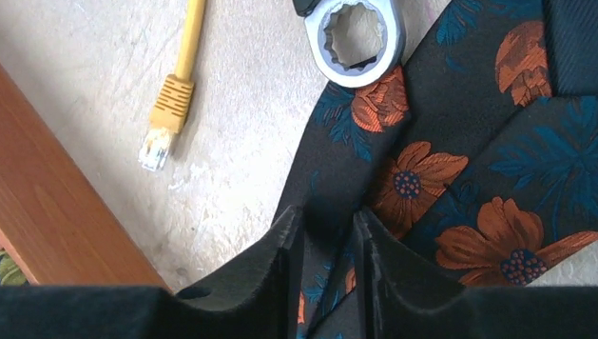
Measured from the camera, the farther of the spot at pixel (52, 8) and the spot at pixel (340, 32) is the spot at pixel (52, 8).
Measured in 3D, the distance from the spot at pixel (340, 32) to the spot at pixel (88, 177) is 16.6 centimetres.
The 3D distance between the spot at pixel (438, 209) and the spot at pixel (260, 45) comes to 8.8 centimetres.
